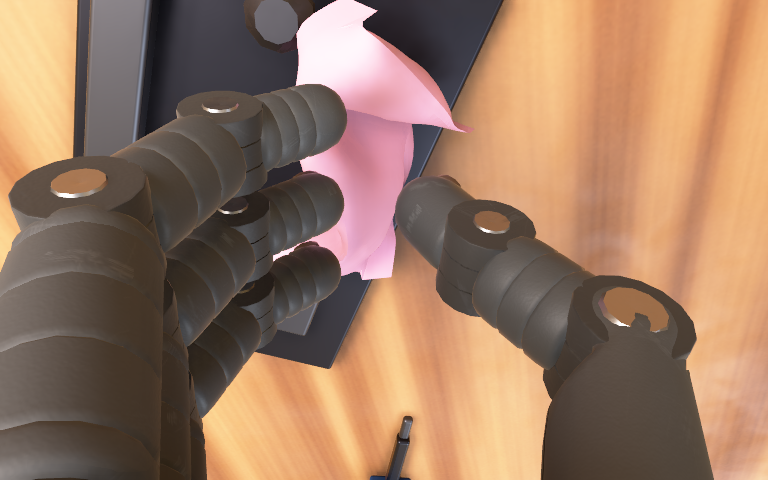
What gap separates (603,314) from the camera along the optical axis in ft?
0.30

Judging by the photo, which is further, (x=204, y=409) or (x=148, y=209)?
(x=204, y=409)

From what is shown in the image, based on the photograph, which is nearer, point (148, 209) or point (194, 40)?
point (148, 209)

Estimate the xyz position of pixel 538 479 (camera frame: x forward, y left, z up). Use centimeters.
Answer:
(35.3, -10.5, -16.2)

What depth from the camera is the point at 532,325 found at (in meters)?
0.10

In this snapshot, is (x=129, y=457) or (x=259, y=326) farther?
(x=259, y=326)

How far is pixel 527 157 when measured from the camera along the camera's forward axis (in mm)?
211

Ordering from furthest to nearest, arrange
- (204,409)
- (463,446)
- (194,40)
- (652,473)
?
(463,446) → (194,40) → (204,409) → (652,473)

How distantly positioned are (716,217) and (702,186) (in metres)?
0.02

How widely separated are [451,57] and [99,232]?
0.14m

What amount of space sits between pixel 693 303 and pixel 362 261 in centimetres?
16.9

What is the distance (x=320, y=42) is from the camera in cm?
13.3

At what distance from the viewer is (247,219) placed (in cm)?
11.0

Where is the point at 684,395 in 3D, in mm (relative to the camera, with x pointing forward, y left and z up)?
(79, -46, -24)

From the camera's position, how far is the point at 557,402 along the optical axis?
0.276ft

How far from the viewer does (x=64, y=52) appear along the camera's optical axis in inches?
7.26

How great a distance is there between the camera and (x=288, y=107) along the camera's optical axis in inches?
4.19

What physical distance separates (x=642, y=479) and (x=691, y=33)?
0.17m

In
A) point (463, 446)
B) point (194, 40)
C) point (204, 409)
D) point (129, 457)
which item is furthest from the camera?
point (463, 446)

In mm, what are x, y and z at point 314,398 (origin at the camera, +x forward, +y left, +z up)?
(299, 40, -91)

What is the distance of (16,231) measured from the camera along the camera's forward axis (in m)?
0.23

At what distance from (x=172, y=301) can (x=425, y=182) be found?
65 mm

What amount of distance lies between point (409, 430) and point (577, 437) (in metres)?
0.25
